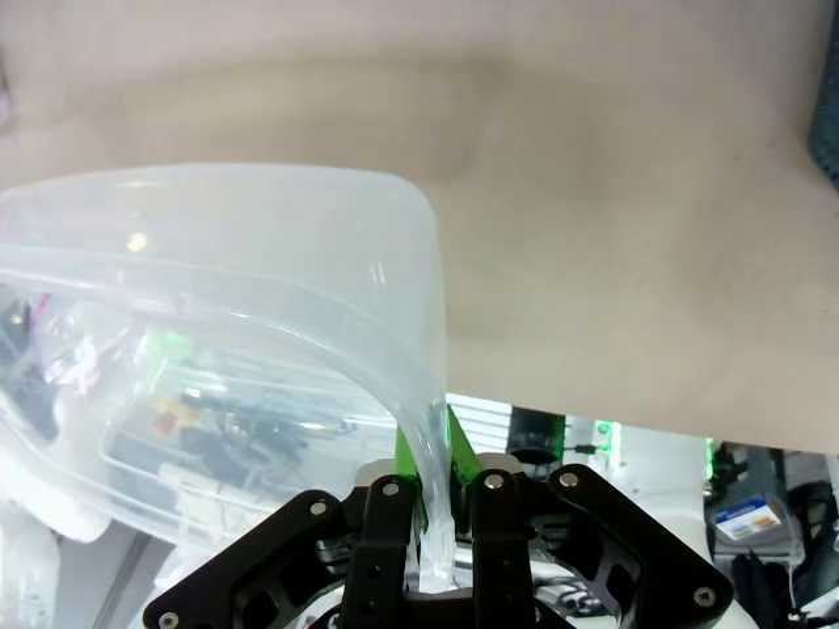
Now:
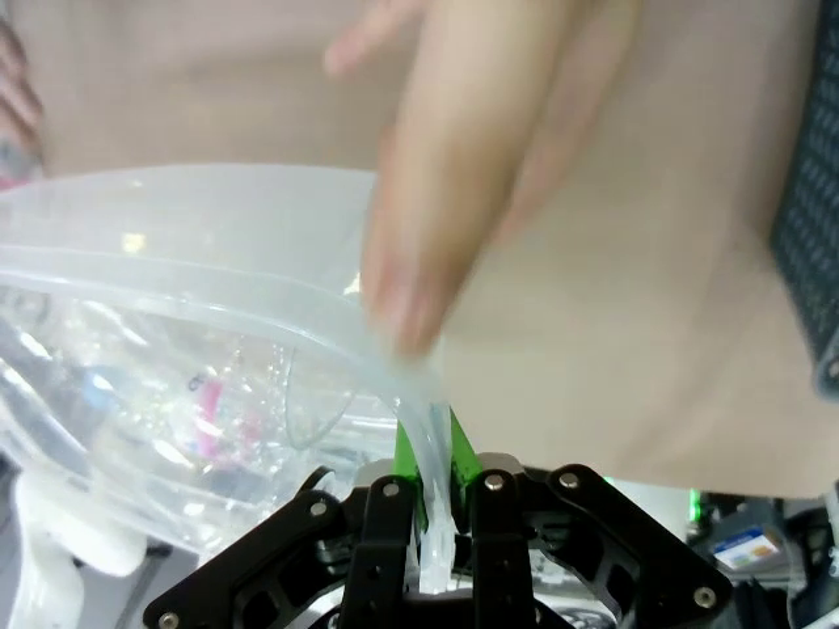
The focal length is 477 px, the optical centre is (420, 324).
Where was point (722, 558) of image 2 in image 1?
[724, 529]
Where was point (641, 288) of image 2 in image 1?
[668, 185]
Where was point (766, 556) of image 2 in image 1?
[768, 527]
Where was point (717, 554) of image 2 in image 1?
[719, 525]
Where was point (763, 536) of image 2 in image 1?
[766, 506]
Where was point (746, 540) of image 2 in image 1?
[749, 510]
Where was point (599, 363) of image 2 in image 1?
[619, 279]
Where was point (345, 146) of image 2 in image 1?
[324, 18]
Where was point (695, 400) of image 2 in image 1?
[725, 328]
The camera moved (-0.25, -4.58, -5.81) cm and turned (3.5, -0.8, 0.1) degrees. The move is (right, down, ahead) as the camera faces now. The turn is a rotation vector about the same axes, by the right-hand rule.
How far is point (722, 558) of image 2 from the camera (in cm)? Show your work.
In image 1: (724, 529)
Lens distortion: too large to triangulate
Depth by eye ~ 130.2 cm
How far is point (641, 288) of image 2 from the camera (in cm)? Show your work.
In image 1: (668, 185)
Lens distortion: too large to triangulate
Depth by eye ~ 32.4 cm
